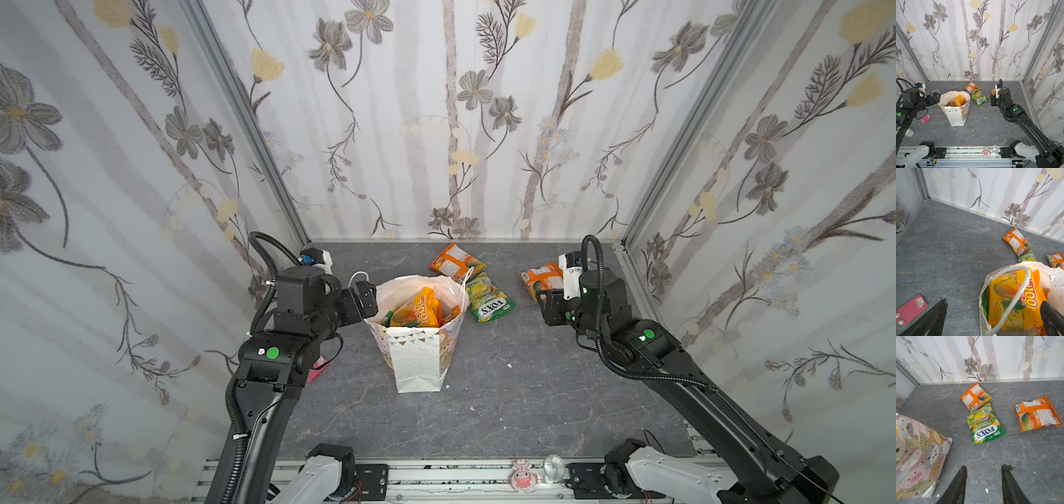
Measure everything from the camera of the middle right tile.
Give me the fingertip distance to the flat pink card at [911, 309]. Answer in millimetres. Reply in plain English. The separation between the fingertips and the flat pink card at [911, 309] measures 350 mm.
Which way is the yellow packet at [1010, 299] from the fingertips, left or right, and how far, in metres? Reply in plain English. In the left-right direction, the yellow packet at [1010, 299] is displaced from the claw by 0.047 m right.
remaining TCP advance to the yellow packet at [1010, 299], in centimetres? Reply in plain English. The gripper's remaining advance to be level with the yellow packet at [1010, 299] is 11.0 cm.
